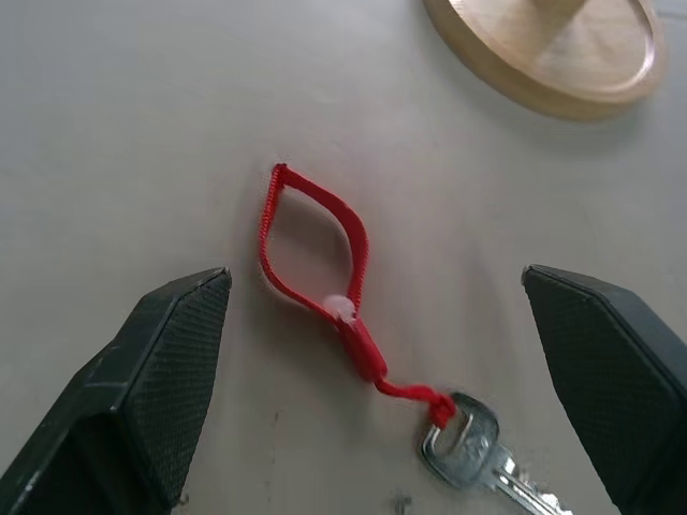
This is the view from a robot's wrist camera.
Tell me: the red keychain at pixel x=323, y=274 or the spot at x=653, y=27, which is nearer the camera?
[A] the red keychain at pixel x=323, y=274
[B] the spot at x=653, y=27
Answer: [A] the red keychain at pixel x=323, y=274
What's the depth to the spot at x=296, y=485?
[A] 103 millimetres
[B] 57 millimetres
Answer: [A] 103 millimetres
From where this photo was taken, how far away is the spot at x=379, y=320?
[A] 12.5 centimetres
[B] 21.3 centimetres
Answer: [A] 12.5 centimetres
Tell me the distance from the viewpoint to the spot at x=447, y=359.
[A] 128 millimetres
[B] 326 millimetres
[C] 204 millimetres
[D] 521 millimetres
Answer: [A] 128 millimetres
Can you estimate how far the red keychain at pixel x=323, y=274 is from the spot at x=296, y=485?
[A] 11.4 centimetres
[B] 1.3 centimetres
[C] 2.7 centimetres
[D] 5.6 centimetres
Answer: [D] 5.6 centimetres
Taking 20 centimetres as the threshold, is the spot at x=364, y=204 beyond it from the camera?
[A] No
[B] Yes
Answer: [A] No
